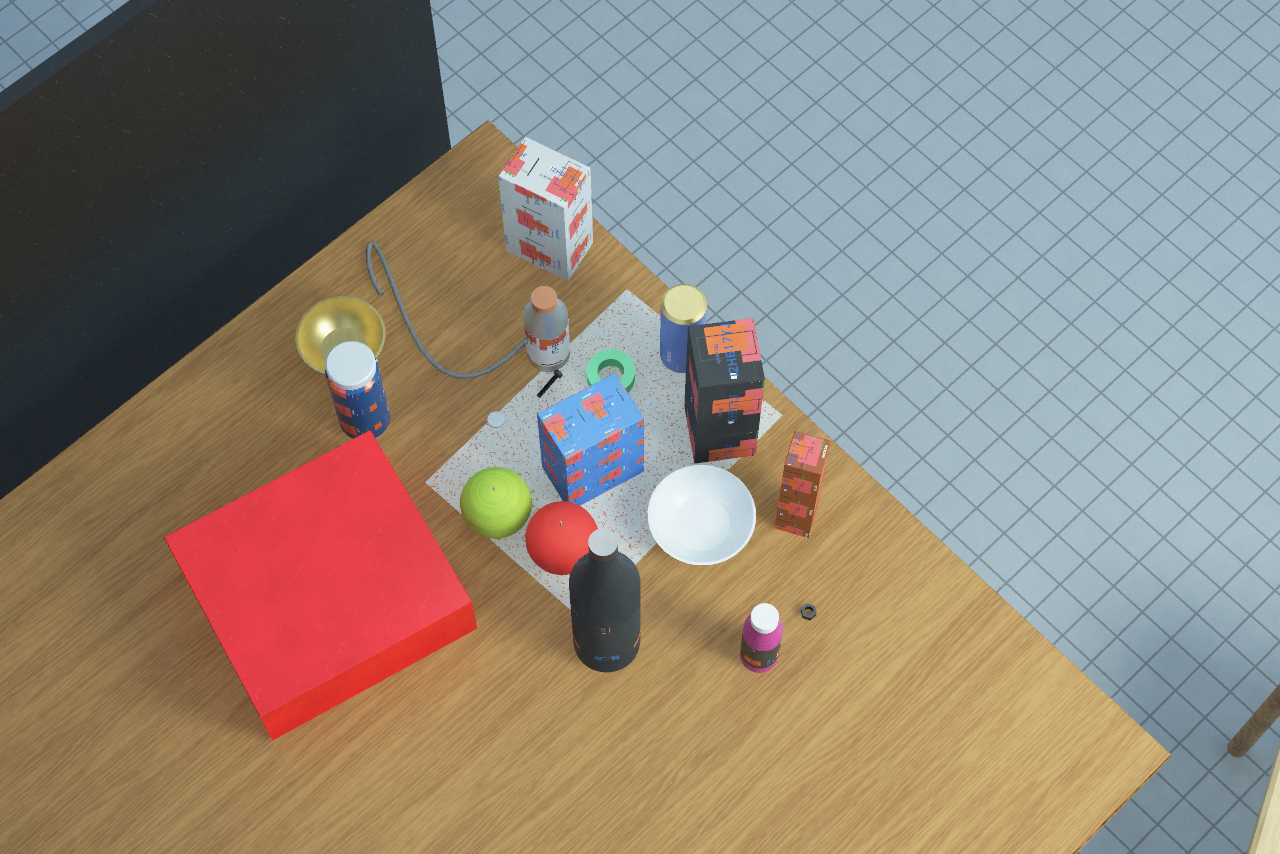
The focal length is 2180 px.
1. please estimate depth for the jar seen at (357, 389)
(in meters)
2.45
2. Compute the depth of the box seen at (801, 483) in camera coordinates. (in meters)
2.39
3. What's the distance between the surface at (870, 570) and the surface at (588, 66) in meters?
1.43
4. What's the z-distance of the surface at (588, 66) from the camera in meters?
3.66
5. Depth of the surface at (812, 774) from the viewer in meters?
2.41
6. Tell me the distance between the box seen at (801, 483) and the bowl seen at (701, 515). (in meters)
0.18
7. How far back from the bowl seen at (701, 515) is the surface at (744, 38) along the optical axis in meters?
1.15
8. How far into the scene is the surface at (606, 447), counting from the camera in meters?
2.43
